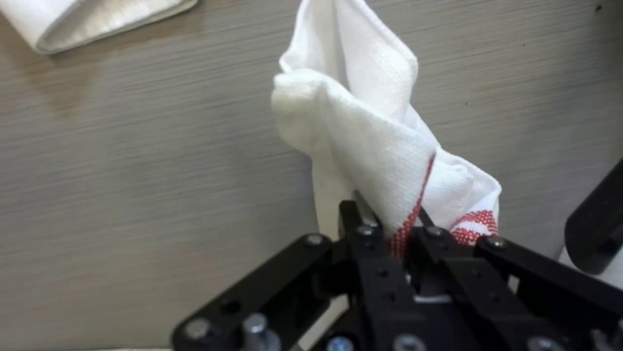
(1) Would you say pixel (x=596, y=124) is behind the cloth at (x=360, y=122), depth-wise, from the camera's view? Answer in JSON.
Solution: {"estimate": true}
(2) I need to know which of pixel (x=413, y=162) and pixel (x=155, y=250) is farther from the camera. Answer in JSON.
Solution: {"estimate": "pixel (x=155, y=250)"}
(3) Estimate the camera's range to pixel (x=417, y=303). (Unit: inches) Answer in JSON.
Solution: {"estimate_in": 3.5}
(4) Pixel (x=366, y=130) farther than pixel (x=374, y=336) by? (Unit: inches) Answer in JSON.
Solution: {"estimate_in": 2.3}
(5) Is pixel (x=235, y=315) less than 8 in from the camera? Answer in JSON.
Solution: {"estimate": true}
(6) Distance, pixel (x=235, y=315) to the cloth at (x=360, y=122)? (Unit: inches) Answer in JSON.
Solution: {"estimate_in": 3.2}
